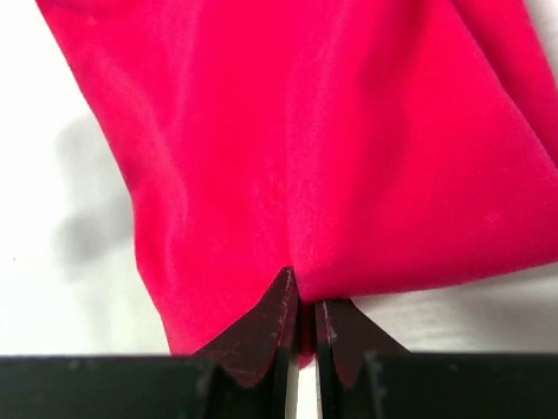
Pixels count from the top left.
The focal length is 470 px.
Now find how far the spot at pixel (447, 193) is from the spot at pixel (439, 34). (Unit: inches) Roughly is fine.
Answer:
about 2 inches
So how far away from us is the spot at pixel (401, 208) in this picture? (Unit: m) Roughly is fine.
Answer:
about 0.14 meters
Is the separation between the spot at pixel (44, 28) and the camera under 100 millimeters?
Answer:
no
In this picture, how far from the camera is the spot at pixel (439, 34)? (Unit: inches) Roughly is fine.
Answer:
about 6 inches
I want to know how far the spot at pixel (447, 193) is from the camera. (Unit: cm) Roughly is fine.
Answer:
about 14 centimeters
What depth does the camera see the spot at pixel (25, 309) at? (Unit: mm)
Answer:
about 363 millimeters
